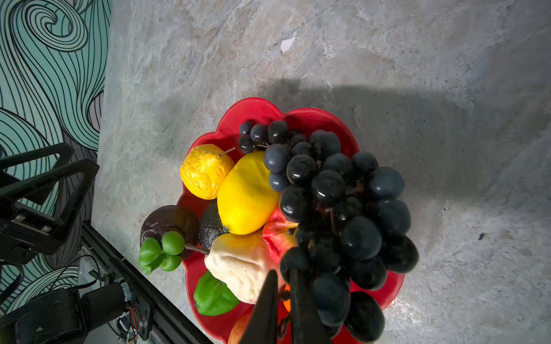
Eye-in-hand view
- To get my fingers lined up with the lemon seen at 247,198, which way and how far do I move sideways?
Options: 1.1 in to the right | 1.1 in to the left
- 1.1 in to the left
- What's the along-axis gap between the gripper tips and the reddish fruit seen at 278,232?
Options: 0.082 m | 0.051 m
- 0.051 m
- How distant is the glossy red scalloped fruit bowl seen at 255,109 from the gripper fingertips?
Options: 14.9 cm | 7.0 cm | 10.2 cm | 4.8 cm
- 14.9 cm
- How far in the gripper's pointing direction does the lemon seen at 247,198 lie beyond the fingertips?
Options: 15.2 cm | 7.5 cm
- 7.5 cm
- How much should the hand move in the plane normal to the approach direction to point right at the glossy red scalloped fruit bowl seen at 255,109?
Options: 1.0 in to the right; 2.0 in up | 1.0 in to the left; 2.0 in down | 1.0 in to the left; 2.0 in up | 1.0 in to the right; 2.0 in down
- 1.0 in to the left; 2.0 in up
